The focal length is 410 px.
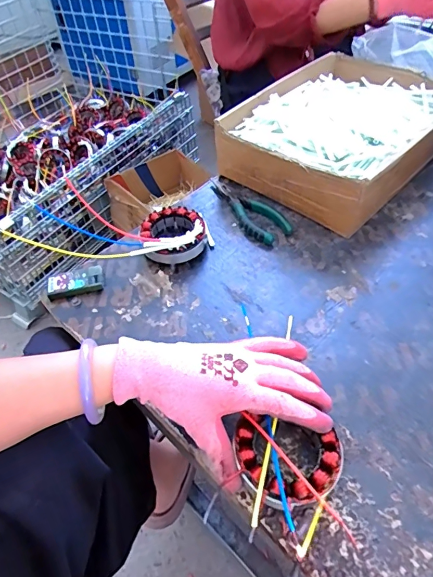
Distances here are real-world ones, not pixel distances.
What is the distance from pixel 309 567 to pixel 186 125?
50.54 inches

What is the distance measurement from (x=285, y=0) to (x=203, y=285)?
0.63 metres

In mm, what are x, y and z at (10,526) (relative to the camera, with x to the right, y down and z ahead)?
(-170, 196, 340)

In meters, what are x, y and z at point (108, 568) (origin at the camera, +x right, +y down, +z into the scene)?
(-0.119, 0.306, 0.460)

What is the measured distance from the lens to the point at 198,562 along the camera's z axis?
0.80 meters

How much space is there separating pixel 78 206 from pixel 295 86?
0.68 m

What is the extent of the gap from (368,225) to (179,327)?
11.56 inches

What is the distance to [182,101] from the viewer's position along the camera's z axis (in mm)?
1278

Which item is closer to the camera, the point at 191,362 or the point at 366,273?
the point at 191,362

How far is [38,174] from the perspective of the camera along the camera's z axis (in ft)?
3.60

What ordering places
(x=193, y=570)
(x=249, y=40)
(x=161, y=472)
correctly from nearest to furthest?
(x=161, y=472), (x=193, y=570), (x=249, y=40)

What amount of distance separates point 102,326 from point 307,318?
231 mm

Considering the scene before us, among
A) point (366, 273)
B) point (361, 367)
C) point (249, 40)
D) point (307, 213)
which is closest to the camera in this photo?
point (361, 367)

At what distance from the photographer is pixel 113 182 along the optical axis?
111.6cm

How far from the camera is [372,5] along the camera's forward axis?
72.1 centimetres

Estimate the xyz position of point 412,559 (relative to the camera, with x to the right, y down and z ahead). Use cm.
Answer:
(14.4, 19.9, 32.1)

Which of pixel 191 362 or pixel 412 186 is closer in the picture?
pixel 191 362

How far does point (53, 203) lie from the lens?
102.8 centimetres

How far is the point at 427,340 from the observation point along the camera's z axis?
0.44 m

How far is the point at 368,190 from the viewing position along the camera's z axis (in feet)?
1.61

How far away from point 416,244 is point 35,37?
1584mm

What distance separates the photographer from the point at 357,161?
0.54 metres

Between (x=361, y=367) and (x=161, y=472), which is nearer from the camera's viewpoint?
(x=361, y=367)
